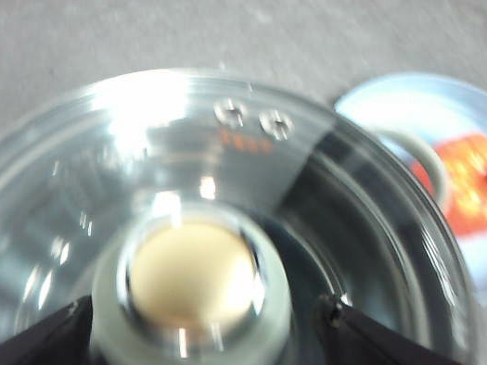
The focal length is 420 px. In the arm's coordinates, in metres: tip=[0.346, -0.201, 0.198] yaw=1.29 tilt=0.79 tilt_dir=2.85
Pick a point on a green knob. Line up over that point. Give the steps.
Green knob: at (194, 287)
Spot straight below the gripper: (205, 307)
Error right in the image ≈ -0.003 m
Error up in the image ≈ 0.004 m
Image right, in the arm's axes = (cos(yaw), sin(yaw)) = (cos(1.29), sin(1.29)) = (0.277, 0.961)
Image up, in the arm's axes = (-sin(yaw), cos(yaw)) = (-0.961, 0.277)
Move = error right × image right + error up × image up = -0.003 × (0.277, 0.961) + 0.004 × (-0.961, 0.277) = (-0.005, -0.002) m
New position = tip + move = (0.346, -0.201) + (-0.005, -0.002) = (0.341, -0.203) m
Length of the move = √((-0.005)² + (-0.002)²) = 0.005 m
Lined up before moving (within 0.02 m)? 0.005 < 0.02, so yes
